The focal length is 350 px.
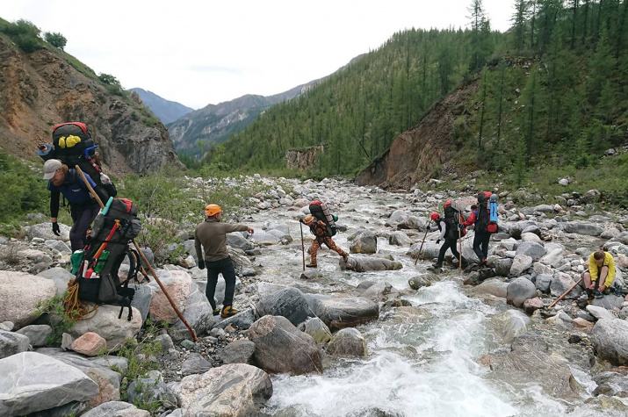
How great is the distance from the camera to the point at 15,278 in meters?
4.86

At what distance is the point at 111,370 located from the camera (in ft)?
14.1

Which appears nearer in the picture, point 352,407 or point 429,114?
point 352,407

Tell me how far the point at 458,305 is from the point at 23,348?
8058 millimetres

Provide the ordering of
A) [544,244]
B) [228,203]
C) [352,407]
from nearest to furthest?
[352,407] → [544,244] → [228,203]

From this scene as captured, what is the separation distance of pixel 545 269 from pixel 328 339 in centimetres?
645

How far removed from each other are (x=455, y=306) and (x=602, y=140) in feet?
82.9

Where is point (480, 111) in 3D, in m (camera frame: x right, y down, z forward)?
(16.93, -9.94, 35.22)

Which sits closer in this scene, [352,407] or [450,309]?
[352,407]

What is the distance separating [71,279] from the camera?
502cm

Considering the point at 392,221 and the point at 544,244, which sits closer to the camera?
the point at 544,244

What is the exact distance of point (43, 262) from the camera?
6992 millimetres

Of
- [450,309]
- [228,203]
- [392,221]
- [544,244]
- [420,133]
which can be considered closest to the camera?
[450,309]

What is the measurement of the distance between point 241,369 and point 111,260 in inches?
95.6

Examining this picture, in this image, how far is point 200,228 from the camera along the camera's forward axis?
21.9 ft

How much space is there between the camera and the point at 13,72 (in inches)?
1208

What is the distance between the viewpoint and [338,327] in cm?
695

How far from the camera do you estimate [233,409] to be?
13.8 feet

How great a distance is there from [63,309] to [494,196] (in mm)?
10554

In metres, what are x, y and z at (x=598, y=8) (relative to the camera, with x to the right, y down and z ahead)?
(35.94, -25.29, 43.62)

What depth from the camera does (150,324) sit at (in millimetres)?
5480

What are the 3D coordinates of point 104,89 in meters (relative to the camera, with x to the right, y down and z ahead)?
(-28.03, -15.95, 46.12)

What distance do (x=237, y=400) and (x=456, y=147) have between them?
118 ft
